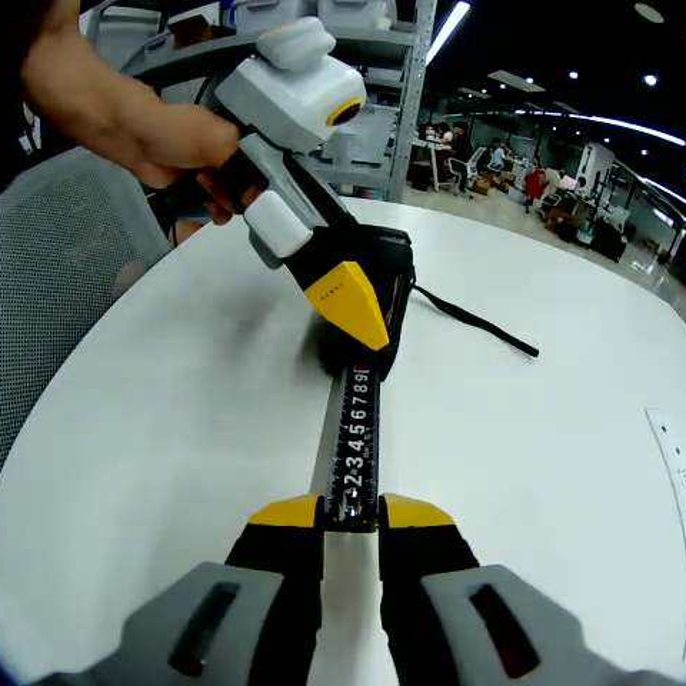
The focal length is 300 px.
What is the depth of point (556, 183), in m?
3.515
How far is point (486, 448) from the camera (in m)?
0.172
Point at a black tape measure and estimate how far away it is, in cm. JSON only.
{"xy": [352, 496], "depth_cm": 11.8}
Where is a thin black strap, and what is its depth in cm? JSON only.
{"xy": [443, 306], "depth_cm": 26.9}
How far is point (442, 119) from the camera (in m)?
4.032
